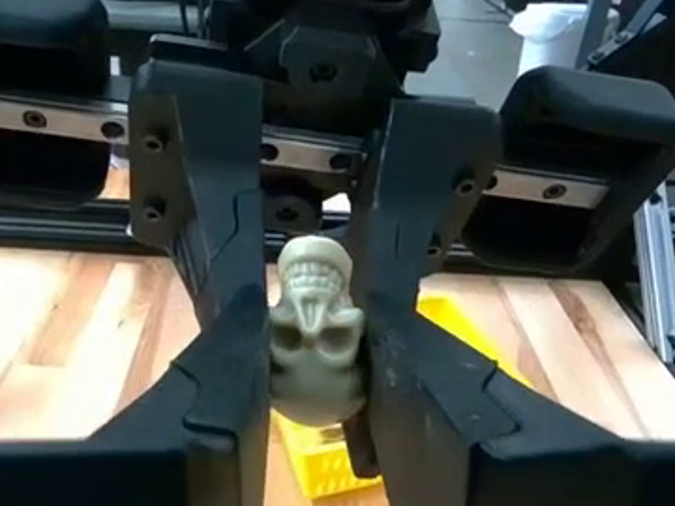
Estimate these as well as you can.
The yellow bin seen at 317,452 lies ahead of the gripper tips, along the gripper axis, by 173 mm.
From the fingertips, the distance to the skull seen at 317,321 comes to 13 mm.
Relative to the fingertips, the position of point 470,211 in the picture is higher.
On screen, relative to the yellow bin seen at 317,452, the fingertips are higher.
